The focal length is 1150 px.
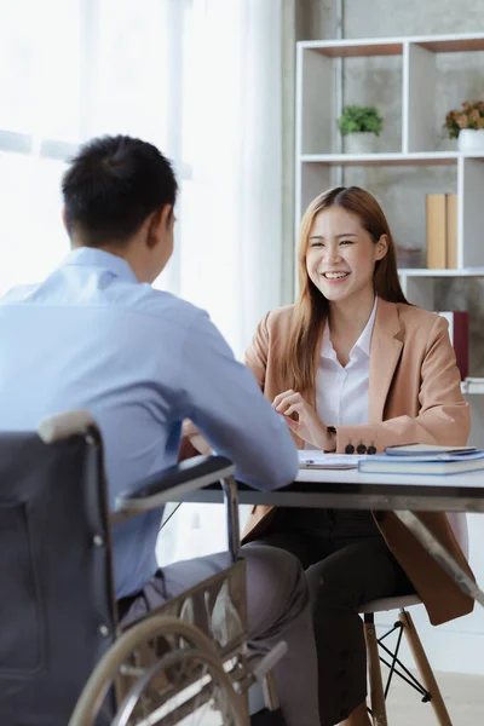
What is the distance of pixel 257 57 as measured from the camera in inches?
172

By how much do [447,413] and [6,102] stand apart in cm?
132

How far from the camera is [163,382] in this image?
163 centimetres

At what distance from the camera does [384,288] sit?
9.60 feet

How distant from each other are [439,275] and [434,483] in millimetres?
2524

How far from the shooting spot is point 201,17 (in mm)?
3971

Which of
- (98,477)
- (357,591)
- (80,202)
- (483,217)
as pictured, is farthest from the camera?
(483,217)

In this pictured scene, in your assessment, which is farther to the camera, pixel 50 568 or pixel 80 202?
pixel 80 202

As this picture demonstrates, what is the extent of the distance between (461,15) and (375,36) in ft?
1.17

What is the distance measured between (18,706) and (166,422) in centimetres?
45

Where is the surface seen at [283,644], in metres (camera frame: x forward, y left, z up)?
(1.79, -0.07, -0.44)

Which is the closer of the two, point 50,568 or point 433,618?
point 50,568

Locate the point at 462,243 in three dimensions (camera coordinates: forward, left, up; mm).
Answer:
(4180, -804, 434)

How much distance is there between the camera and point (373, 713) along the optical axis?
254 centimetres

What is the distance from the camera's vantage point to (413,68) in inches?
170

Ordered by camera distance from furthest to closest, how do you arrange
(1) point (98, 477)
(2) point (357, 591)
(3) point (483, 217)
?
(3) point (483, 217)
(2) point (357, 591)
(1) point (98, 477)

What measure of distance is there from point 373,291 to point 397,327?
16 centimetres

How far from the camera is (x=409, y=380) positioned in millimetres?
2750

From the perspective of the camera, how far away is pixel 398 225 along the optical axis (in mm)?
4715

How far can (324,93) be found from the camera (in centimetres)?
468

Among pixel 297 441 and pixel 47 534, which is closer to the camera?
pixel 47 534

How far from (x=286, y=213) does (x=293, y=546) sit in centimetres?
237

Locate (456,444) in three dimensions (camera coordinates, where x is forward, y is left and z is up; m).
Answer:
(2.56, -0.48, -0.18)
